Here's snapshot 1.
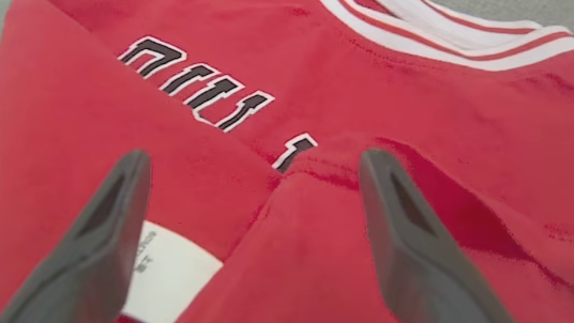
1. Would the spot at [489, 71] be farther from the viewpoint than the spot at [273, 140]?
Yes
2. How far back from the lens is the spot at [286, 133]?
0.199 meters
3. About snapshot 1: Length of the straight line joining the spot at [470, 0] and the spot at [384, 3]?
0.061 meters
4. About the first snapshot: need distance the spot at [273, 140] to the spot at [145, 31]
0.097 meters
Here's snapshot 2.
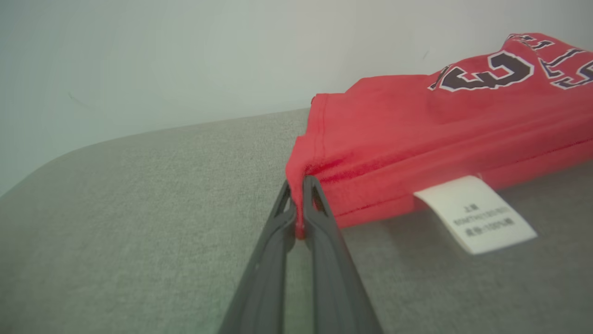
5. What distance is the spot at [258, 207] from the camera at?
0.140 meters
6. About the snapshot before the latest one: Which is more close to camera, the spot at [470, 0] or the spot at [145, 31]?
The spot at [145, 31]
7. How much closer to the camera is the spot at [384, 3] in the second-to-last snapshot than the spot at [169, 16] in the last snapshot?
0.054 meters
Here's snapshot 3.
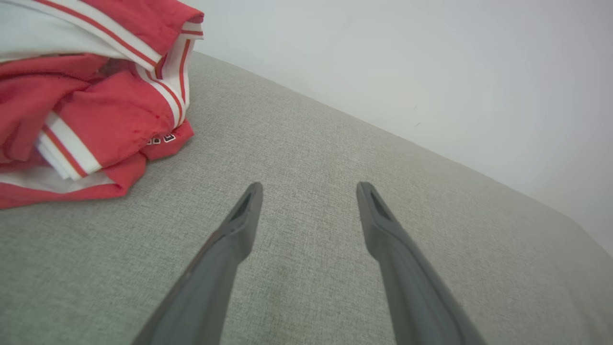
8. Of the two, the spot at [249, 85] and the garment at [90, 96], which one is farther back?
The spot at [249, 85]
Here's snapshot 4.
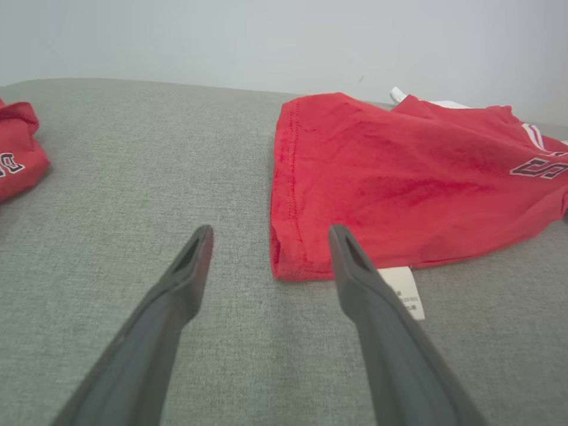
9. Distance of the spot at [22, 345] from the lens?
0.129 meters
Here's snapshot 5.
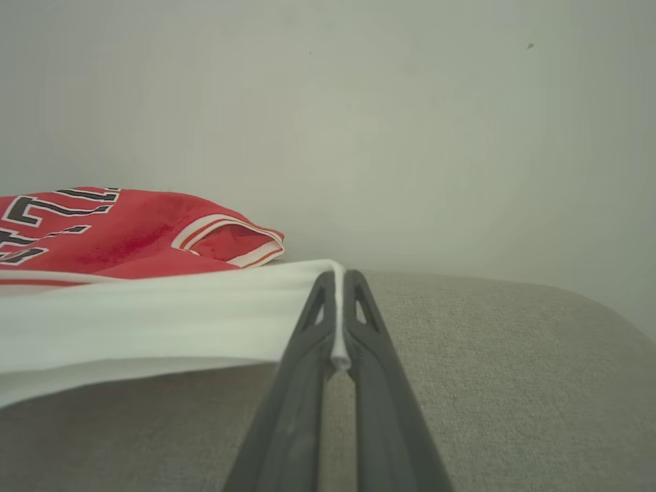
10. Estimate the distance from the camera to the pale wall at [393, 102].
0.373 meters
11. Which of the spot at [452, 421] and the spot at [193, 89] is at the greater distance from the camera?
The spot at [193, 89]
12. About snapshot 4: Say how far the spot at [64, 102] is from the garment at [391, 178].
0.364 meters
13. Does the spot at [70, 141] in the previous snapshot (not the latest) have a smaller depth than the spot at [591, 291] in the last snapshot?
Yes
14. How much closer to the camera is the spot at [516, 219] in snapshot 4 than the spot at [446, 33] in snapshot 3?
0.259 meters
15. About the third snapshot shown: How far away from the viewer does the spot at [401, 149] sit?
0.392 meters
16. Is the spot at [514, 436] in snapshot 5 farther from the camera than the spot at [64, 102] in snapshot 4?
No
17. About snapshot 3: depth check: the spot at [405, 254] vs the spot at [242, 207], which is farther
The spot at [242, 207]
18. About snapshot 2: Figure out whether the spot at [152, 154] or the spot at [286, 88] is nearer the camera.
The spot at [152, 154]
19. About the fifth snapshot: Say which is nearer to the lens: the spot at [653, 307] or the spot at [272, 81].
The spot at [272, 81]
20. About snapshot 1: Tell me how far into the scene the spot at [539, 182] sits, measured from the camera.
0.194 meters
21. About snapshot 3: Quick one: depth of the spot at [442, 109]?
0.571 meters
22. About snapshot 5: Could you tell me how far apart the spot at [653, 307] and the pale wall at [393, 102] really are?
0.537 meters
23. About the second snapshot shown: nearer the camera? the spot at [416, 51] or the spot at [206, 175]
The spot at [206, 175]
